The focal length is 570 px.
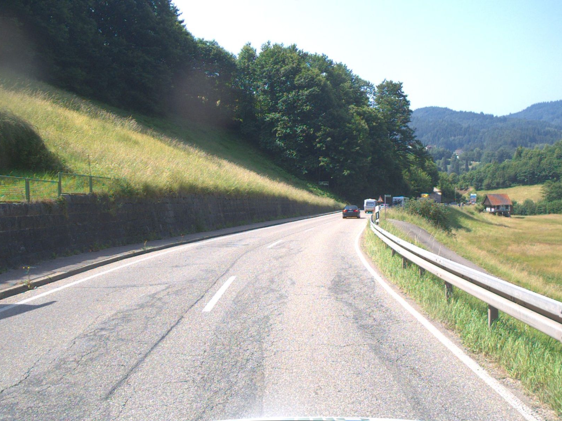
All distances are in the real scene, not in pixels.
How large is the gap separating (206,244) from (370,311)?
47.7 ft

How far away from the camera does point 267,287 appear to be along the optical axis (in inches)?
416

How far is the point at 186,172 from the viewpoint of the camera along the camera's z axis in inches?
1172

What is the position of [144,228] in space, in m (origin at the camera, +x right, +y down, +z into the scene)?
(-5.49, 0.69, 22.91)

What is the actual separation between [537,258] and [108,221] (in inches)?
2654

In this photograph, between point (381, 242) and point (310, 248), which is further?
point (310, 248)

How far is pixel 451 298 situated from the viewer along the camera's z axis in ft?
26.5

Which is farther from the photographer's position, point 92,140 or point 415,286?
point 92,140

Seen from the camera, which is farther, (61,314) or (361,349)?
(61,314)

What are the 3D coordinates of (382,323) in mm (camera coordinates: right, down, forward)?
(1335, 1416, 7440)

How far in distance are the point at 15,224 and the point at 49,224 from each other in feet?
6.54

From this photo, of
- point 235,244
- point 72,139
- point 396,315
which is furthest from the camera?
point 72,139

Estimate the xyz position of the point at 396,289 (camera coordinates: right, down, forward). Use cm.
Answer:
(212, 138, 1041)

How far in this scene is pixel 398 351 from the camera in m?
6.09

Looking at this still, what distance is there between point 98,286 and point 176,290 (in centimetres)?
186

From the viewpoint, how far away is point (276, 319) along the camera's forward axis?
25.3ft

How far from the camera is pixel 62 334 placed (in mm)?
6999

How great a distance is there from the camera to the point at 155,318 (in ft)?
25.7

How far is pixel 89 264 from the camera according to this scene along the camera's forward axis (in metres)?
14.5

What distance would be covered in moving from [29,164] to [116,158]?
4.17 m

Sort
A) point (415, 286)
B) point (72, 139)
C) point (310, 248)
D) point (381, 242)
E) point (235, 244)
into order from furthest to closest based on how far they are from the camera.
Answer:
point (72, 139), point (235, 244), point (310, 248), point (381, 242), point (415, 286)

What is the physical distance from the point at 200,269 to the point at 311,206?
6460cm

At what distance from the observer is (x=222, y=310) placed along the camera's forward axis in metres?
8.44
